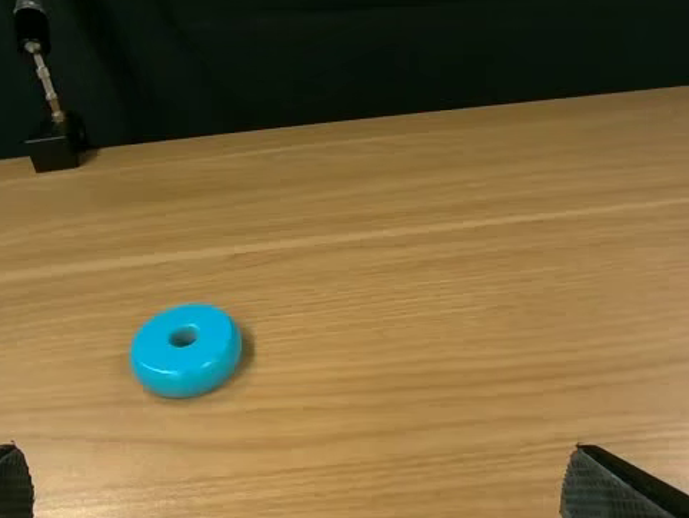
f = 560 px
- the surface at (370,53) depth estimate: 0.669 meters
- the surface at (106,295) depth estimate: 0.373 meters
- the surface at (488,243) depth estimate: 0.404 meters
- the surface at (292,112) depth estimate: 0.699 meters
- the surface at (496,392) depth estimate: 0.292 meters
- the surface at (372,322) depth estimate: 0.340 meters
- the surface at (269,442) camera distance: 0.270 meters
